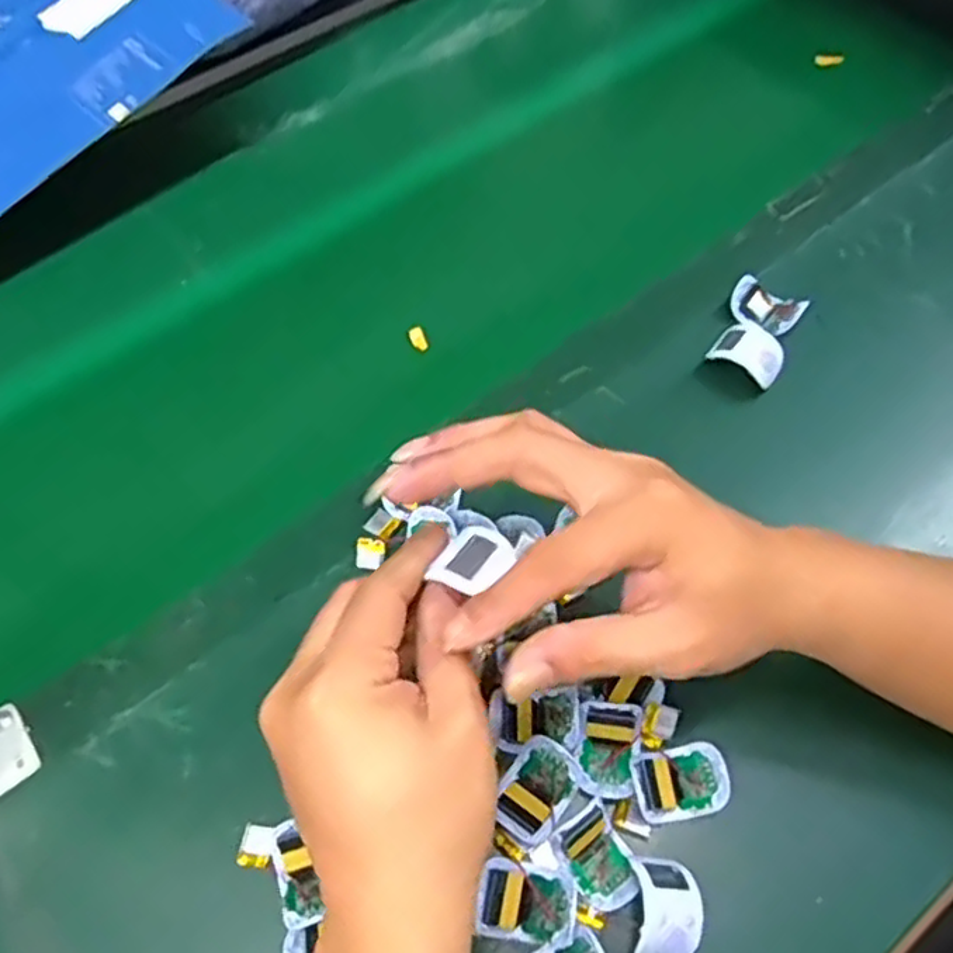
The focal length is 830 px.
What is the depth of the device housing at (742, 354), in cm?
49.4
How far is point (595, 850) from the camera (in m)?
0.348
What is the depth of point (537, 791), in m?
0.368
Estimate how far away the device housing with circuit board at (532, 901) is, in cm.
34.8
